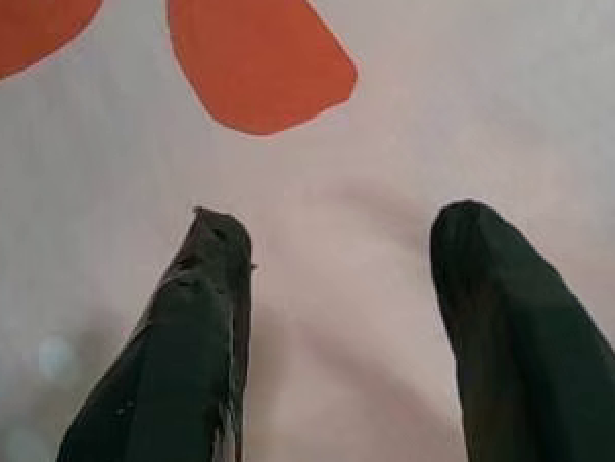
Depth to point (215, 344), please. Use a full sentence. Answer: Point (215, 344) lies at roughly 7.9 cm from the camera.
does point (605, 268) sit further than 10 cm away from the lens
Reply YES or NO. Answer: YES
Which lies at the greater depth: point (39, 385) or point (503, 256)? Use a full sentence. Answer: Between point (39, 385) and point (503, 256), the object deeper in the scene is point (39, 385).
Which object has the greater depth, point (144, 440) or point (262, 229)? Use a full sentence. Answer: When point (144, 440) and point (262, 229) are compared by camera distance, the farther is point (262, 229).
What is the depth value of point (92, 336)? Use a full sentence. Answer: Point (92, 336) has a depth from the camera of 18.4 cm.
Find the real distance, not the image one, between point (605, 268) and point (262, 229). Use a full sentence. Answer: The estimated distance from point (262, 229) to point (605, 268) is 7.3 cm.
